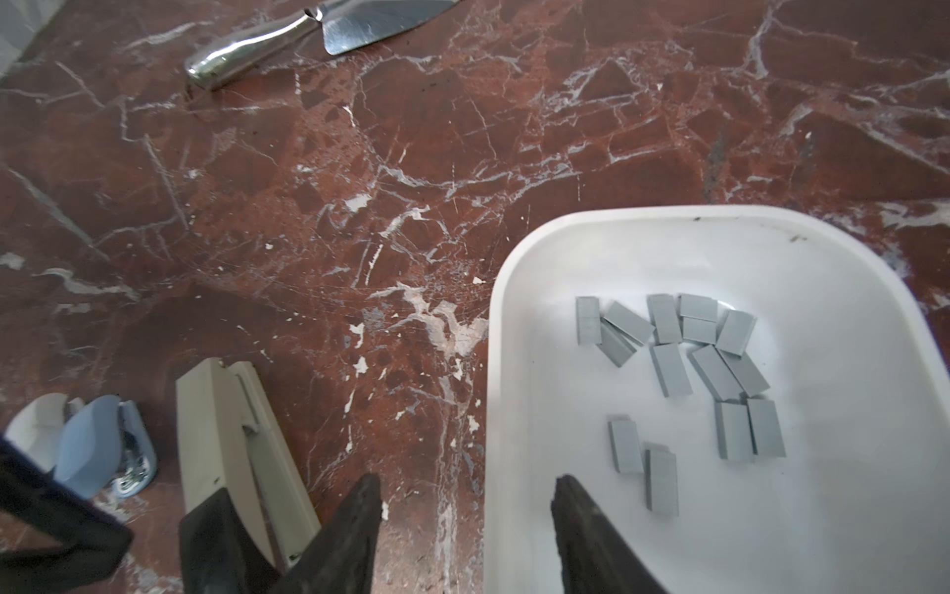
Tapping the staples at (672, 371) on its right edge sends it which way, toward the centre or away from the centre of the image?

Toward the centre.

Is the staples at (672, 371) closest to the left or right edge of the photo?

Right.

